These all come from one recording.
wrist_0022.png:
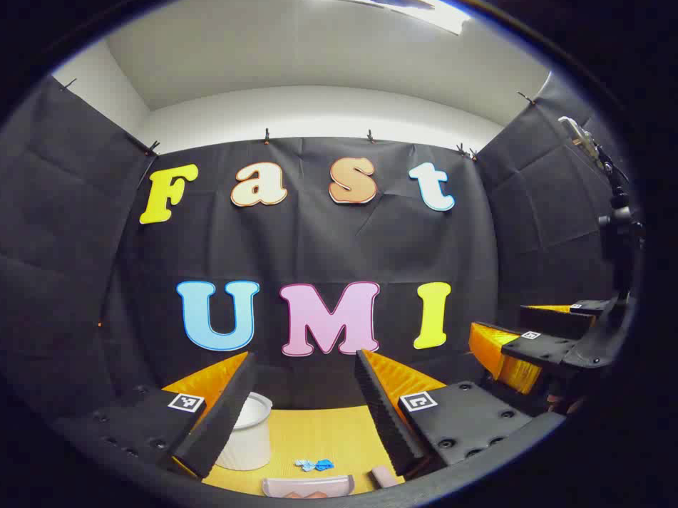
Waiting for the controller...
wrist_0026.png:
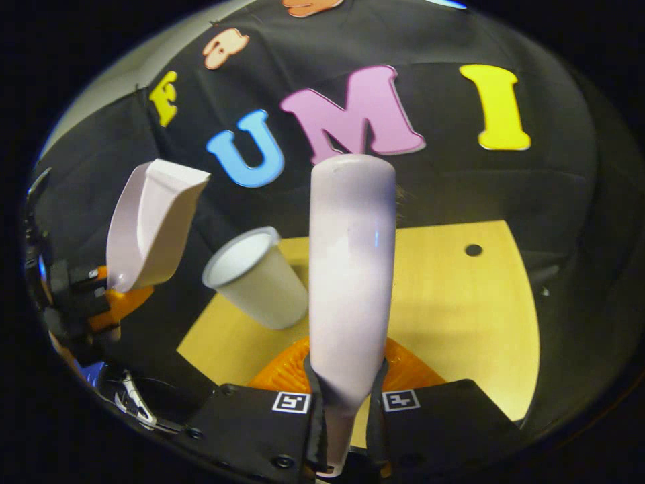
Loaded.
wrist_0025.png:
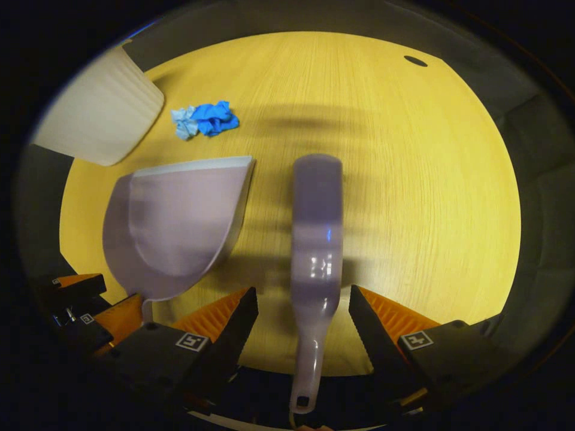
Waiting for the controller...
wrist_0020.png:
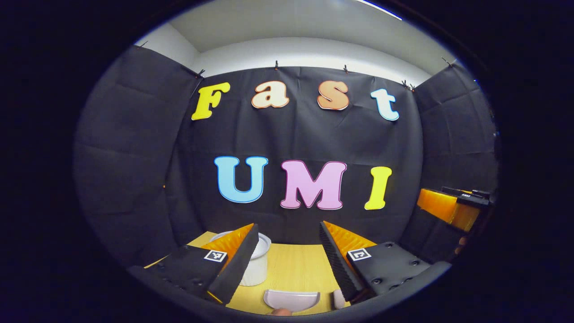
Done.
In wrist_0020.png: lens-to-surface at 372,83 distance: 20.1 inches
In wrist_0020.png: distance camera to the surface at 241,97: 22.9 inches
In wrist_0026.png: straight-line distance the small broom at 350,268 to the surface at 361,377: 2.4 inches
